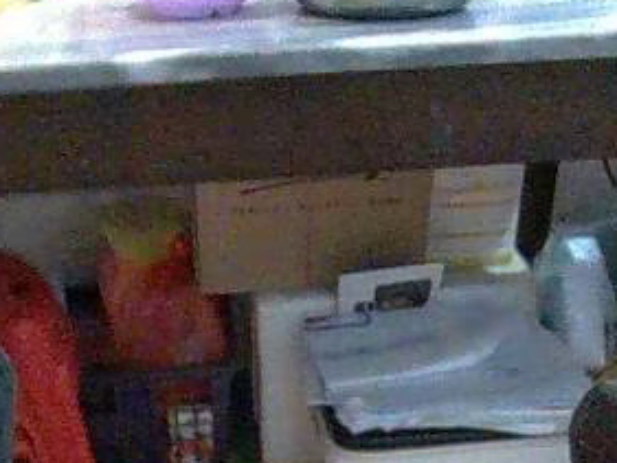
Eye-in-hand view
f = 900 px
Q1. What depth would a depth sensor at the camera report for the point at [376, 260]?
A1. 47.3 inches, roughly.

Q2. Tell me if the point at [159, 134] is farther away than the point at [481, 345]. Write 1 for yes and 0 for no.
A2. 0

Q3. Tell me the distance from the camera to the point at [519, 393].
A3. Its depth is about 41.0 inches.

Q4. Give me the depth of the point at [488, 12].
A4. Close to 26.5 inches.

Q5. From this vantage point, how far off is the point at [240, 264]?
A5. The camera is 45.8 inches from the point at [240, 264].

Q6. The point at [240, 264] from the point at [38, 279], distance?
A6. Roughly 13.9 inches in a straight line.

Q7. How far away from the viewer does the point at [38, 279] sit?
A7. Somewhere near 33.7 inches.

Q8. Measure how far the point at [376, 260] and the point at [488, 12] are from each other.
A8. Straight line: 22.2 inches.

